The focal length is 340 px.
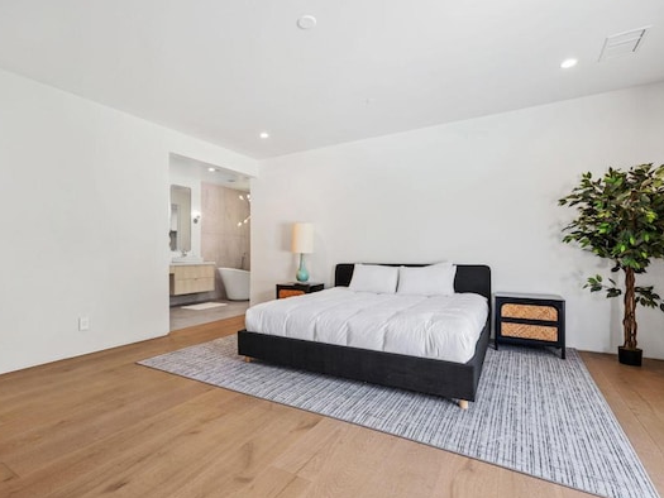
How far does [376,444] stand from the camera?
6.11 feet

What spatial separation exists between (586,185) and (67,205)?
16.7 feet

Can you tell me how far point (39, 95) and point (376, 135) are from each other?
378cm

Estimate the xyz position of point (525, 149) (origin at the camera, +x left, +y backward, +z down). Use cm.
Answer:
(-215, -403, -111)

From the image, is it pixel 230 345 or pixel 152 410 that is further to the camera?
pixel 230 345

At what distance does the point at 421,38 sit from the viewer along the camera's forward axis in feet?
8.55

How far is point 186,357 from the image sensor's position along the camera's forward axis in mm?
3261

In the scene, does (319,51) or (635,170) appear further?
(635,170)

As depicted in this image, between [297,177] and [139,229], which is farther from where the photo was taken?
[297,177]

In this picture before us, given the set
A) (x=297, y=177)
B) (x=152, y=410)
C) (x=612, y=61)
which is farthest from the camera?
(x=297, y=177)

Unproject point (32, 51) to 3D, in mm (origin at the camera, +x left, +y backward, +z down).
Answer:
(2364, -2520, -1554)

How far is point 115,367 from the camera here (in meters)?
2.95

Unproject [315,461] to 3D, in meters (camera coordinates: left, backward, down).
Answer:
(0.09, -1.68, 1.07)

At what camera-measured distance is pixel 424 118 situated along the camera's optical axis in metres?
4.20

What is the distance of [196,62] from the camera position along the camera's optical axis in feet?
9.16

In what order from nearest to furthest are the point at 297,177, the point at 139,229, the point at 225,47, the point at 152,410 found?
the point at 152,410 < the point at 225,47 < the point at 139,229 < the point at 297,177

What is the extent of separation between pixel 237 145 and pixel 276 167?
0.83m

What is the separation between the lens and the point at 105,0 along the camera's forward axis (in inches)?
80.9

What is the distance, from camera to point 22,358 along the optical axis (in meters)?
2.83

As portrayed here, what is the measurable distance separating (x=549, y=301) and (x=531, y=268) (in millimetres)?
576

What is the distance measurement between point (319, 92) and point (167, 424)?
10.3 feet

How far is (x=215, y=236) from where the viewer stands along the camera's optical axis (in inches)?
298

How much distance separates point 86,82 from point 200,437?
327cm
